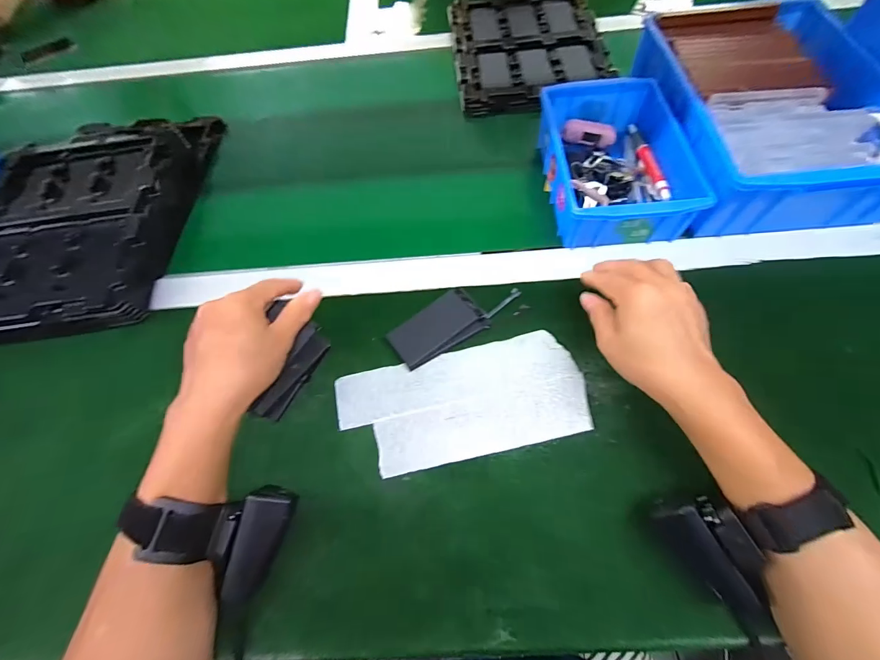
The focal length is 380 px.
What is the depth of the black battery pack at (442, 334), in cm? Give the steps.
Edge pixels: (399, 357), (474, 304)
Actual size parallel to the image plane ≈ 9.1 cm
Apparent size = √((474 - 399)² + (357 - 304)²) = 92 px
Distance from the camera = focal length · actual size / apparent size = 380 · 9.1 / 92 = 37.6 cm
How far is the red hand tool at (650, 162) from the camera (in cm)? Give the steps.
Edge pixels: (628, 126), (665, 200)
Actual size parallel to the image plane ≈ 9.7 cm
Apparent size = √((665 - 628)² + (200 - 126)²) = 83 px
Distance from the camera = focal length · actual size / apparent size = 380 · 9.7 / 83 = 44.4 cm
